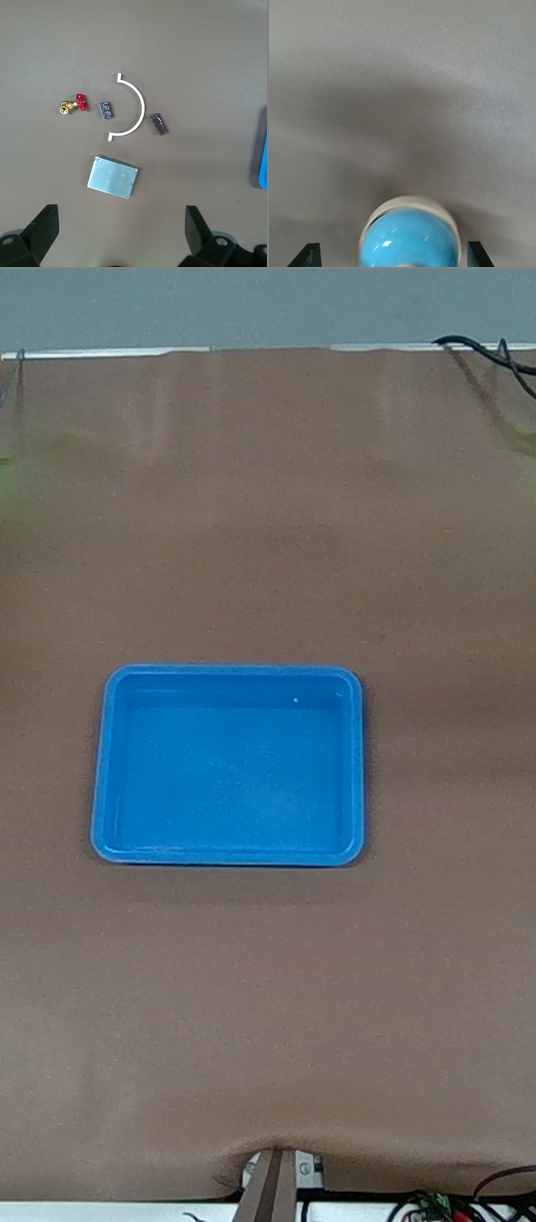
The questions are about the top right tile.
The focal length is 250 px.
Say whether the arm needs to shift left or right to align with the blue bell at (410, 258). right
